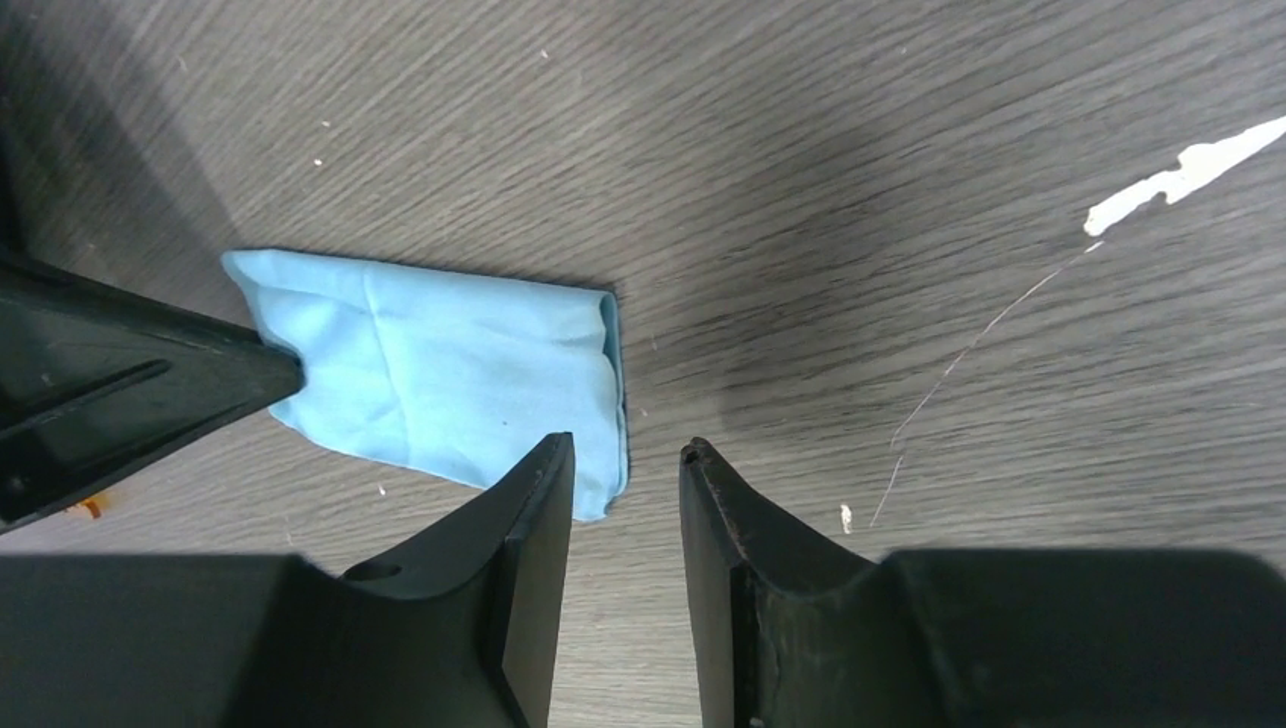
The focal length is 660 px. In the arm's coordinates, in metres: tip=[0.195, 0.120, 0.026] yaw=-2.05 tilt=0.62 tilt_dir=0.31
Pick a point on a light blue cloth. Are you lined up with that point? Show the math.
Light blue cloth: pixel (461, 364)
Spot straight below the gripper: (655, 416)
Gap right in the image ≈ -0.057 m
Gap up in the image ≈ 0.004 m
Image right, in the arm's axes = (cos(yaw), sin(yaw)) = (cos(-2.05), sin(-2.05)) = (-0.461, -0.887)
Image up, in the arm's axes = (-sin(yaw), cos(yaw)) = (0.887, -0.461)
Move = gap right × image right + gap up × image up = -0.057 × (-0.461, -0.887) + 0.004 × (0.887, -0.461) = (0.030, 0.049) m
New position = tip + move = (0.195, 0.120) + (0.030, 0.049) = (0.225, 0.169) m
Length of the move = √(0.030² + 0.049²) = 0.057 m
Lined up (within 0.02 m)? 0.057 ≥ 0.02, so no
